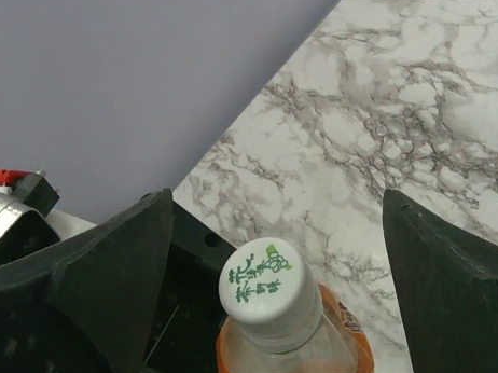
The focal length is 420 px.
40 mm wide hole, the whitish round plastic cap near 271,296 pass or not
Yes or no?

yes

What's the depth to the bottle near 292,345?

It's 0.139 m away.

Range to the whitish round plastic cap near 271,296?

Somewhere near 0.126 m.

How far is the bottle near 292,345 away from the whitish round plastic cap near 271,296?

Roughly 0.025 m in a straight line.

